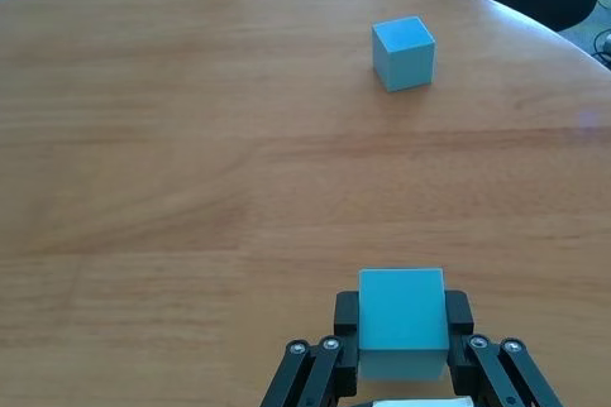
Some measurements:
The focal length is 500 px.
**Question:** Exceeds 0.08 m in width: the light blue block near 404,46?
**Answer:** No.

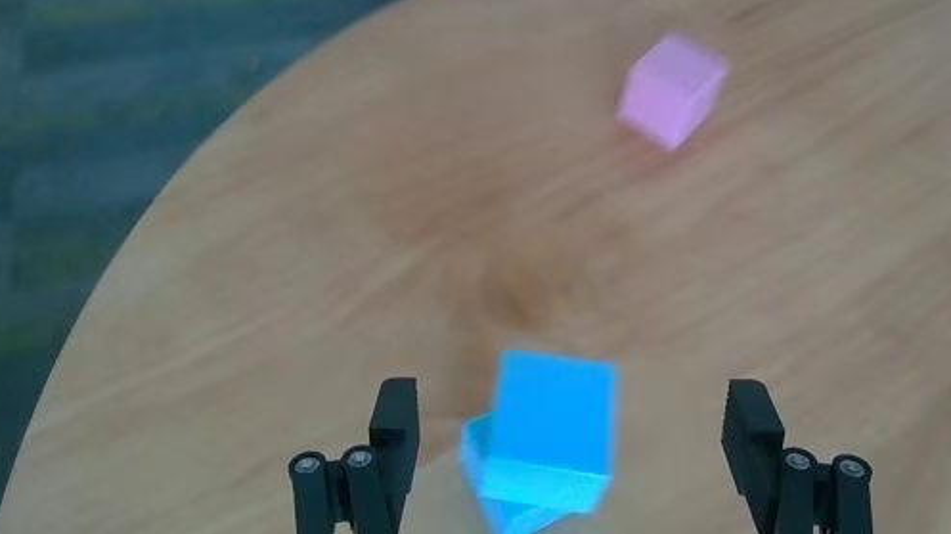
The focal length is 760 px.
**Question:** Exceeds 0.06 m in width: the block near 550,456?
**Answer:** No.

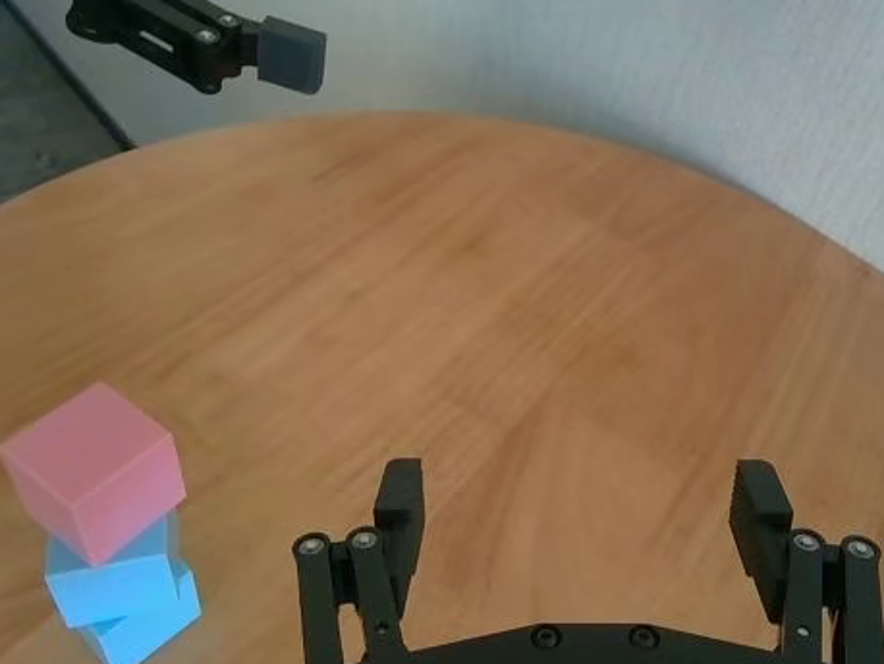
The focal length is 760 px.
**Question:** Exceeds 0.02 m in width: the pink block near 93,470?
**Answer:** Yes.

